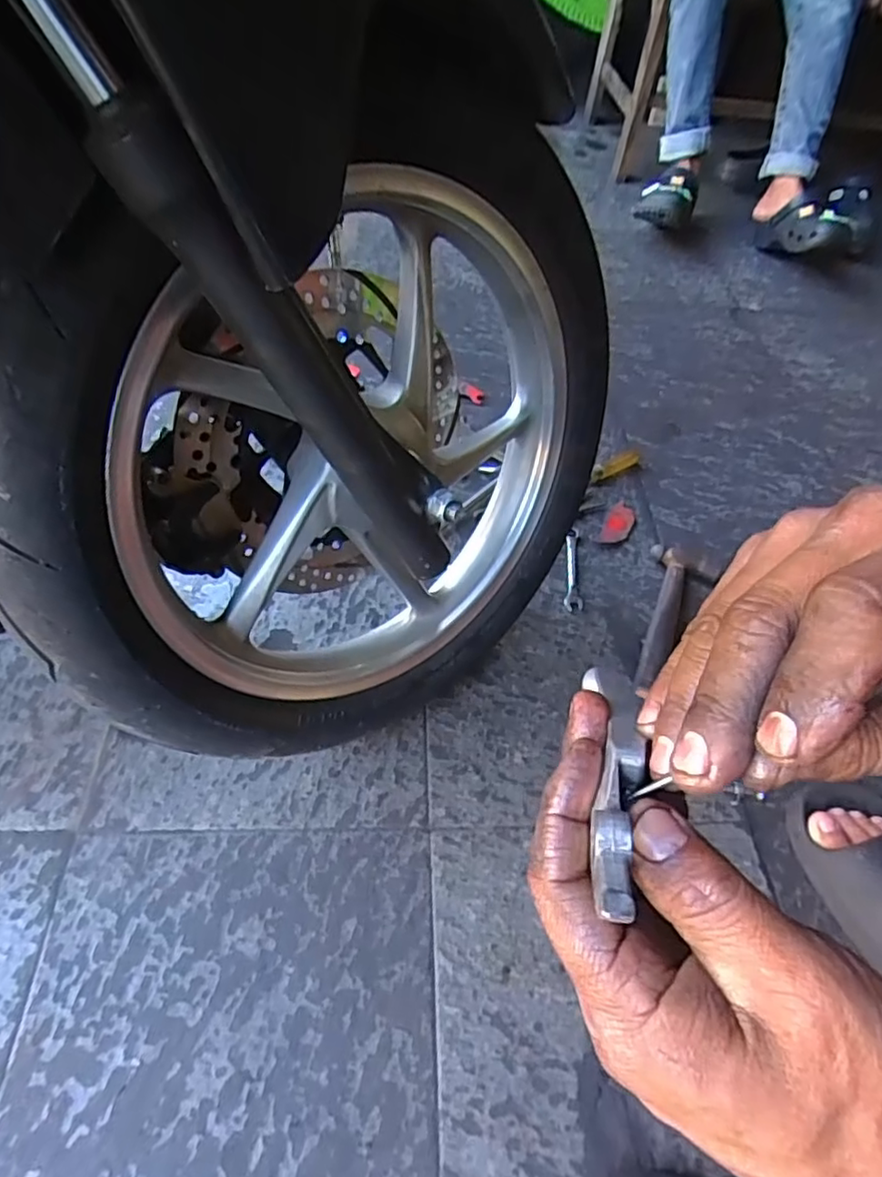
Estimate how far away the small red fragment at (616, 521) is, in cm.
77.9
